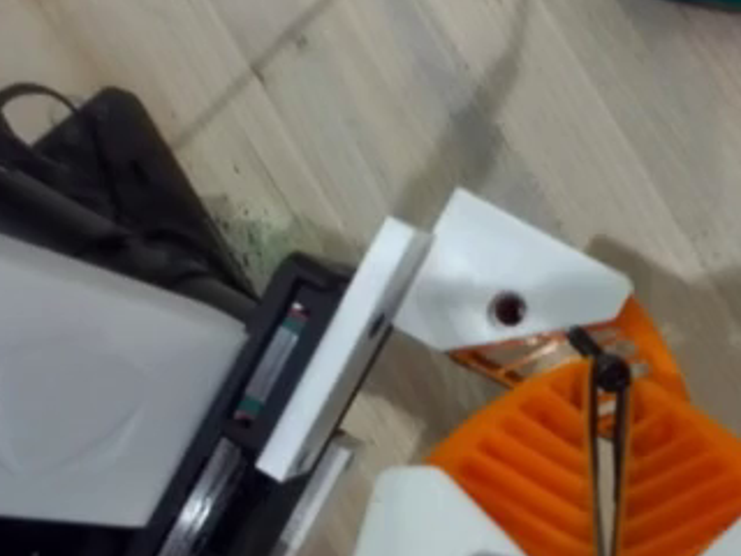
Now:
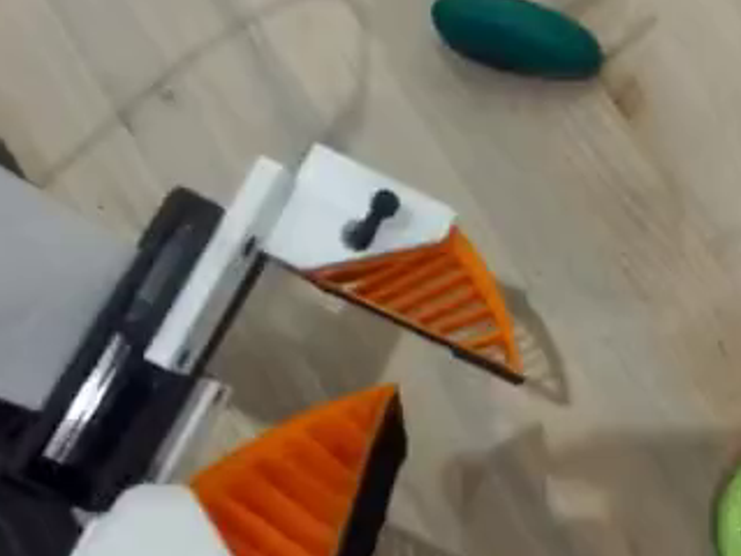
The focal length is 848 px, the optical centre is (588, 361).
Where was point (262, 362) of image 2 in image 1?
[405, 347]
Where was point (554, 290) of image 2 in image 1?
[735, 276]
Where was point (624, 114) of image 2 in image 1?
out of view
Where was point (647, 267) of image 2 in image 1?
out of view
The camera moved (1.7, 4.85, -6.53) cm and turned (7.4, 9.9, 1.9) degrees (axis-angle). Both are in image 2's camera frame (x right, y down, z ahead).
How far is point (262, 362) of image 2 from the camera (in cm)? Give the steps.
Same point in image 1: (405, 347)
Lens distortion: small
With the camera's turn undone = (405, 347) rotated by (-7.4, -9.9, -1.9) degrees = (243, 468)
Shift in y = 468 - 362 = 106 px
Pixels from centre = 468 - 361 = 107 px
Depth = (focal length × move down - pixels from centre × move ahead) / shift = (848 × 4.85 - 107 × (-6.53)) / 106 = (4112.8 - (-698.71)) / 106 = 4811.51 / 106 = 45.4 cm
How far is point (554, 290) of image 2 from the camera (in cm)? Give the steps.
Same point in image 1: (735, 276)
Lens distortion: small
With the camera's turn undone = (735, 276) rotated by (-7.4, -9.9, -1.9) degrees = (585, 384)
Shift in y = 384 - 290 = 94 px
Pixels from centre = 384 - 361 = 23 px
Depth = (focal length × move down - pixels from centre × move ahead) / shift = (848 × 4.85 - 23 × (-6.53)) / 94 = (4112.8 - (-150.19)) / 94 = 4262.99 / 94 = 45.4 cm
